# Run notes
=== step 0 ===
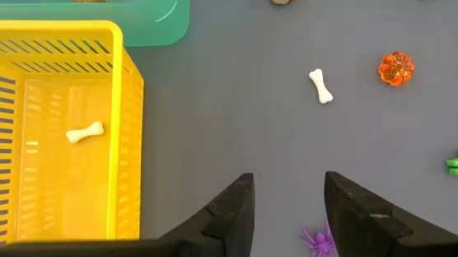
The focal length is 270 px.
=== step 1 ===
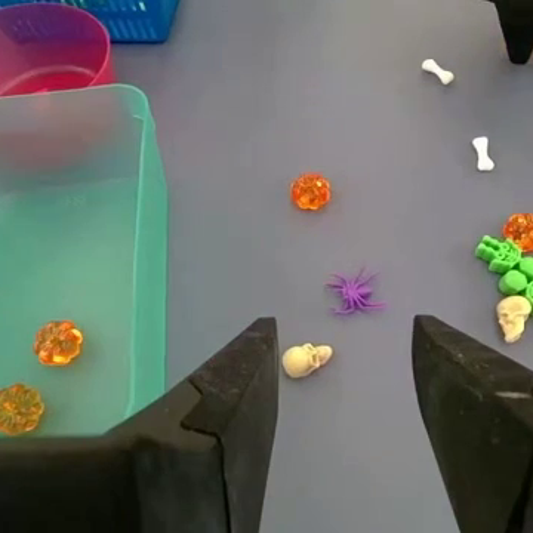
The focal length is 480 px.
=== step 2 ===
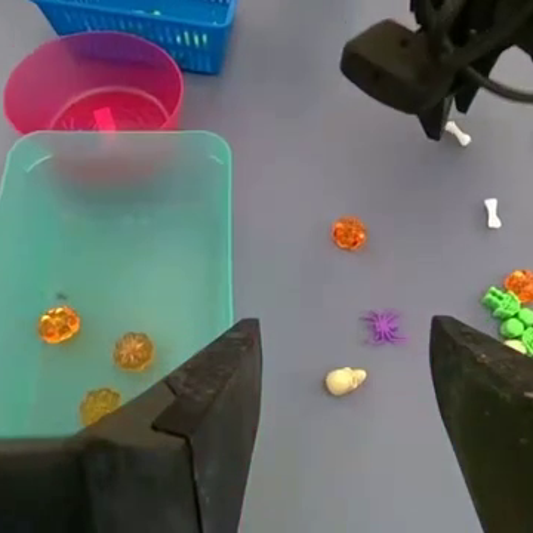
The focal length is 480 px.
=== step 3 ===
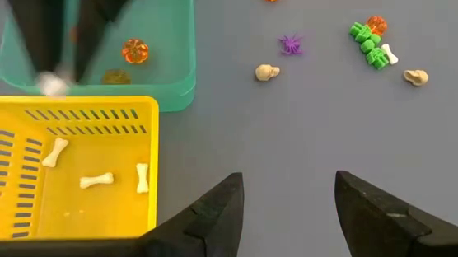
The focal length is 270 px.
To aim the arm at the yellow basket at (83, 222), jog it 6 in left and 3 in down.
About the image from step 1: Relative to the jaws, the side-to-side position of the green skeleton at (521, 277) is 4 in right.
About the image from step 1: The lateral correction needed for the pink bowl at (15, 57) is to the left.
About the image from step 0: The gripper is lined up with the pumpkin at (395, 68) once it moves 3 in right and 2 in up.
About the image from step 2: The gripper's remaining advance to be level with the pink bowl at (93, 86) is 12 in.
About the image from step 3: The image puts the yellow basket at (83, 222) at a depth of 8 in.
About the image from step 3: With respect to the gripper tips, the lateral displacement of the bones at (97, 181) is 6 in left.
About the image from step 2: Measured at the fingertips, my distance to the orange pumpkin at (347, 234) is 9 in.
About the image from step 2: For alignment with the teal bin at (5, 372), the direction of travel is left.
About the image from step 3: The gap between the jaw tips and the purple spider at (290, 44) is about 8 in.
